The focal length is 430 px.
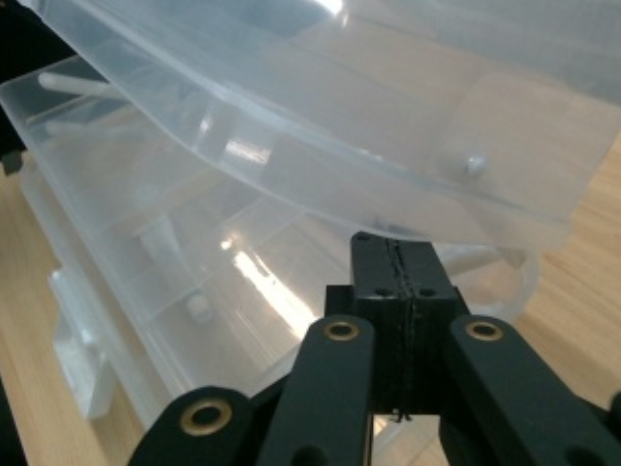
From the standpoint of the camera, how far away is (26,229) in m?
0.445

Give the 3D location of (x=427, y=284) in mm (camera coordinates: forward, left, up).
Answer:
(85, -24, -10)

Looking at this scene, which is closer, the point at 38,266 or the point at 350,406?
the point at 350,406

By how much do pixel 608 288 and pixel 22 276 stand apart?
0.479m

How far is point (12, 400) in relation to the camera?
31.3cm

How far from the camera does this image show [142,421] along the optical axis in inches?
11.03

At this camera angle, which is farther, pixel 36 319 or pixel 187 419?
pixel 36 319

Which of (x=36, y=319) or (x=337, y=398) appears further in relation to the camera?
(x=36, y=319)

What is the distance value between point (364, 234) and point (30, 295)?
14.06 inches

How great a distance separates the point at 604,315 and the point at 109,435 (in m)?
0.336

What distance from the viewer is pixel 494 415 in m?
0.054

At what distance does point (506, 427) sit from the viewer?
50mm

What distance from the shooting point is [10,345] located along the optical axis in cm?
34.7

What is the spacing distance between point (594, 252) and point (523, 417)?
12.70 inches

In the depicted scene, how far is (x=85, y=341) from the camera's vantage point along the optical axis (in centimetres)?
21.9

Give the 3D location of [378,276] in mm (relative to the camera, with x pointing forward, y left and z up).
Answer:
(89, -14, -9)

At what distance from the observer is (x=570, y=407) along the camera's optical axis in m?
0.051

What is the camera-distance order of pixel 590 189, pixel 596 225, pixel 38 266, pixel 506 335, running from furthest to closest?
1. pixel 38 266
2. pixel 590 189
3. pixel 596 225
4. pixel 506 335

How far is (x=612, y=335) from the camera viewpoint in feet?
0.865

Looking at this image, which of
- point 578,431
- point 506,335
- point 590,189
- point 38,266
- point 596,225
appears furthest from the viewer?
point 38,266

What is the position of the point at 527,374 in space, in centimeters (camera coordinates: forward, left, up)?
(5.8, -3.1, -2.0)

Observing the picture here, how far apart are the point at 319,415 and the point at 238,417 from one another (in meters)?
0.011

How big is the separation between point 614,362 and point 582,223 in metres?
0.123
